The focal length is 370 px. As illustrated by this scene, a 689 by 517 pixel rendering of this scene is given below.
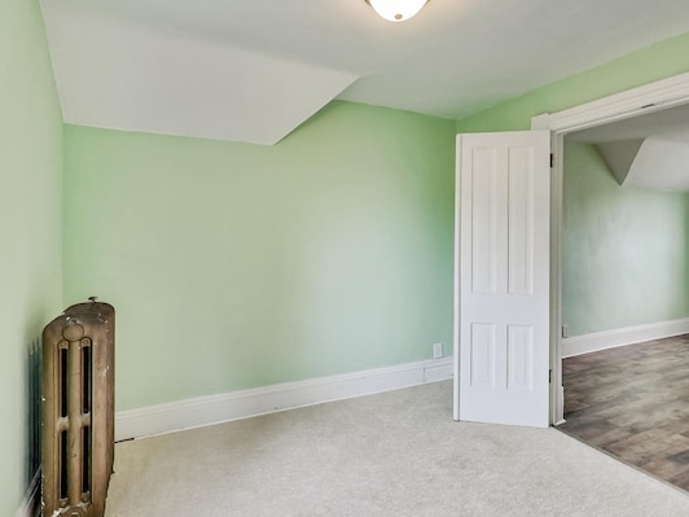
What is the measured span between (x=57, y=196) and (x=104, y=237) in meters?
0.34

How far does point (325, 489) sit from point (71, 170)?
234cm

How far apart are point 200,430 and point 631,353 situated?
469 centimetres

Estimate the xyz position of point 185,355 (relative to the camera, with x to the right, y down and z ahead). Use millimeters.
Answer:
(-1090, 667, 2538)

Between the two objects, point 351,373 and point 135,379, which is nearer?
point 135,379

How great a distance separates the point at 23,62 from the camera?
4.94 ft

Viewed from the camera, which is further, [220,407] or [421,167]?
[421,167]

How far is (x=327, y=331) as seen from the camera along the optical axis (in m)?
2.98

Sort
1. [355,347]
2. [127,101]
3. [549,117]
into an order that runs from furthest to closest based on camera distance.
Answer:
[355,347] > [549,117] > [127,101]

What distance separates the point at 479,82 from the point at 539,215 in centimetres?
103

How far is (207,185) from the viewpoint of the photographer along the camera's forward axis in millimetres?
2570

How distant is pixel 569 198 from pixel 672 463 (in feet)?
9.24

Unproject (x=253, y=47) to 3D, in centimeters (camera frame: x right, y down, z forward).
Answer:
(-53, -122, 216)

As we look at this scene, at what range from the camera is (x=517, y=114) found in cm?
292

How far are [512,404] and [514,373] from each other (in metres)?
0.22

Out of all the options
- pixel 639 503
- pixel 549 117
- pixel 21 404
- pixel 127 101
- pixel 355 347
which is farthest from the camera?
pixel 355 347

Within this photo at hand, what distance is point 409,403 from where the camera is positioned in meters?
2.94

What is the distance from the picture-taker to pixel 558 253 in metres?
2.64

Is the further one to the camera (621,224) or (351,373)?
(621,224)

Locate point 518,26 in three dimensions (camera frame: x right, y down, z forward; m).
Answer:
(0.90, -1.21, 1.98)

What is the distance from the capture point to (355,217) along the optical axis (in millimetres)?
3082

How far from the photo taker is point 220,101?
2.35 metres

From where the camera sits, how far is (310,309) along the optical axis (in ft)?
9.57
